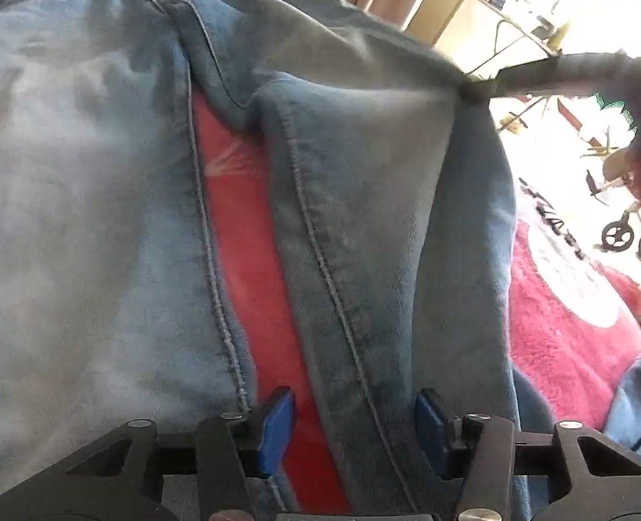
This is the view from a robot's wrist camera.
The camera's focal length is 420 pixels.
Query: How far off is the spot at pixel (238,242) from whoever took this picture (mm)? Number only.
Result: 181
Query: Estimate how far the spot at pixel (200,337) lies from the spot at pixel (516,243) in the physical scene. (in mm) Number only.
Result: 224
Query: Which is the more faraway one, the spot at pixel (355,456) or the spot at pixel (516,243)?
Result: spot at pixel (516,243)
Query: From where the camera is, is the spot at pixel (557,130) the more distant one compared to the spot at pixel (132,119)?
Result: Yep.
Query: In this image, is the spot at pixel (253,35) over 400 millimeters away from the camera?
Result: Nope.
